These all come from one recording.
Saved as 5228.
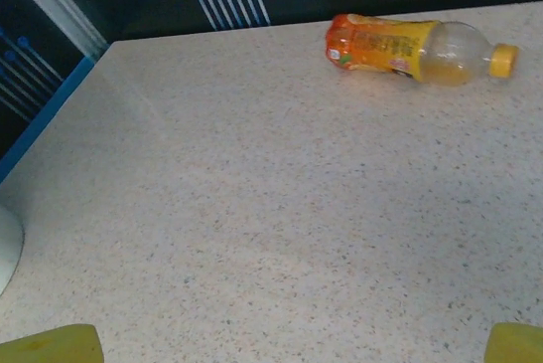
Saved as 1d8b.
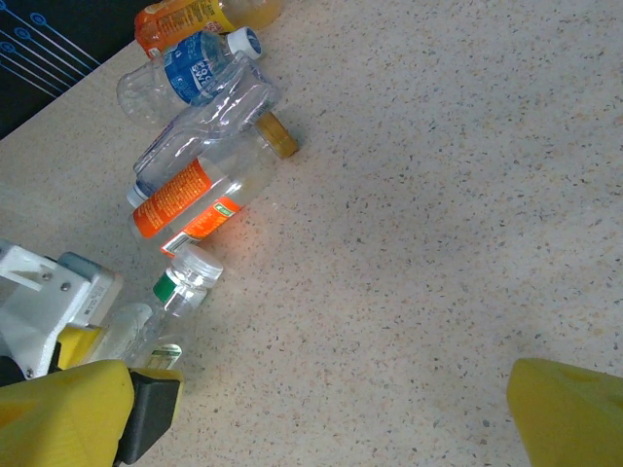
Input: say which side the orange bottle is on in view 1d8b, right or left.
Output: Left
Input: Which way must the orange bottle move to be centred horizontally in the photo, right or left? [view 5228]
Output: Left
